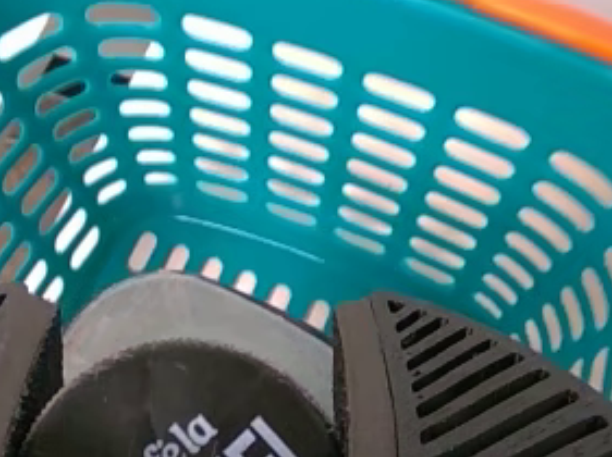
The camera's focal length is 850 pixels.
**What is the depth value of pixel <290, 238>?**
41.1 centimeters

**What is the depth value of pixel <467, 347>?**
10.7 centimeters

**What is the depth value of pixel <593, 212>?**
29.0 centimeters

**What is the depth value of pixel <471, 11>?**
25.7 centimeters

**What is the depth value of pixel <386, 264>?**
39.5 centimeters

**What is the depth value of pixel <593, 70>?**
25.1 centimeters

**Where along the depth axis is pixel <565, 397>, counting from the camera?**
9.7 centimeters

